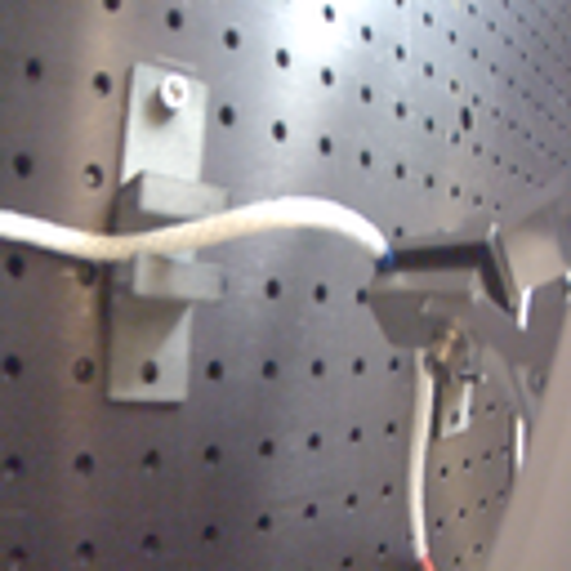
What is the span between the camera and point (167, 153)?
0.510 feet

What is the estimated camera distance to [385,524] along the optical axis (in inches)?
8.87

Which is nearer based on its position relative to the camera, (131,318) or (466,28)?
(131,318)

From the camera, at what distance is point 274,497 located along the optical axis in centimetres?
18.6

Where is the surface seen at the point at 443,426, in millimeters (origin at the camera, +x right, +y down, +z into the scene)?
(85, 57, 247)

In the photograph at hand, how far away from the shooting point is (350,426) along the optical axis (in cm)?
20.9

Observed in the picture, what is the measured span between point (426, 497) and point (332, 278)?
0.115 meters

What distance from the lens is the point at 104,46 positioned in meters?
0.144

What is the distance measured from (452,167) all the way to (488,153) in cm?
4.4

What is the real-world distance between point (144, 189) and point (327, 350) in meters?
0.102

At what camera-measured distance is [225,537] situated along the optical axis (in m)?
0.172

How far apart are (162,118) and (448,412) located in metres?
0.190

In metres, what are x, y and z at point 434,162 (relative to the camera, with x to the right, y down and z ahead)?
(0.079, -0.052, 0.245)

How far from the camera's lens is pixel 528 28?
0.324m

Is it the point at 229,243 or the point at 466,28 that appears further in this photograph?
the point at 466,28

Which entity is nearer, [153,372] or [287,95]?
[153,372]

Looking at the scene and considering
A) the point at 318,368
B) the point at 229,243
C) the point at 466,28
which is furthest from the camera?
the point at 466,28

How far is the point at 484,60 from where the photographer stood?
28.0 cm

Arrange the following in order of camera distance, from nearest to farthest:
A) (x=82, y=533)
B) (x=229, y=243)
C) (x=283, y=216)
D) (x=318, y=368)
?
(x=283, y=216) < (x=82, y=533) < (x=229, y=243) < (x=318, y=368)

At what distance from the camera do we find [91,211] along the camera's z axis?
0.470 ft

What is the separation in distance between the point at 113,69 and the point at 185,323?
0.233ft

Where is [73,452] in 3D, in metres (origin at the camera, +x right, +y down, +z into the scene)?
(-0.071, 0.040, 0.140)

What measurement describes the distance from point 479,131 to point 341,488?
0.606 ft
